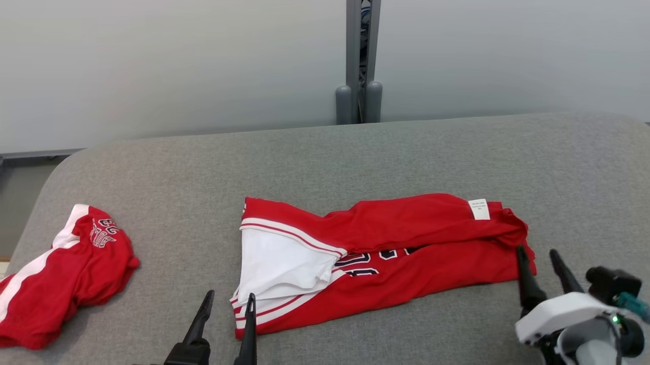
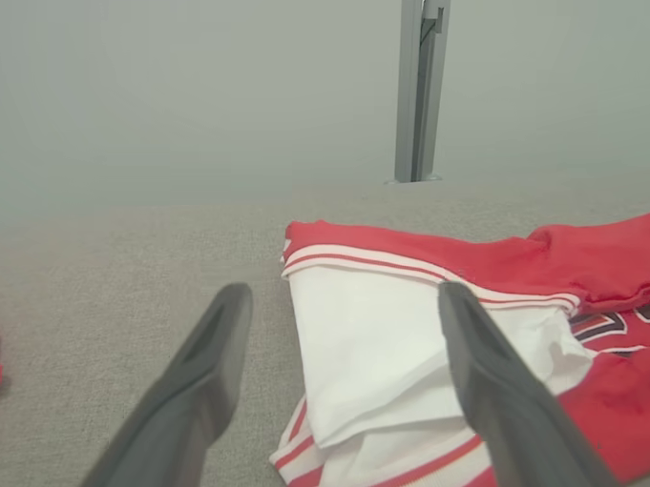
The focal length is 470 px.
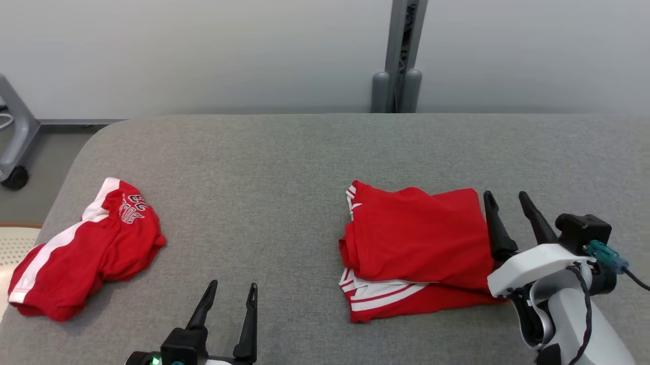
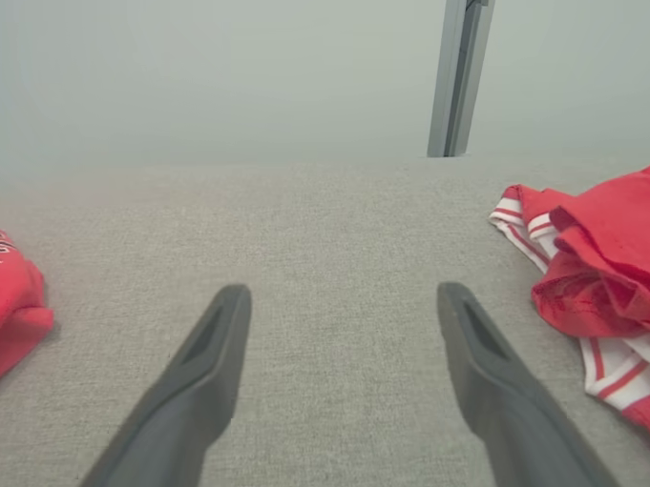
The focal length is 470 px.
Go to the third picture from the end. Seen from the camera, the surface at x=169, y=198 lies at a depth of 77.8cm.
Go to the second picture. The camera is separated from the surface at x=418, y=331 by 21.1cm.
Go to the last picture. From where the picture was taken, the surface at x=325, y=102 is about 72.9cm away.
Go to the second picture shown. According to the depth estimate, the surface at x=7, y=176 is 73.6cm from the camera.
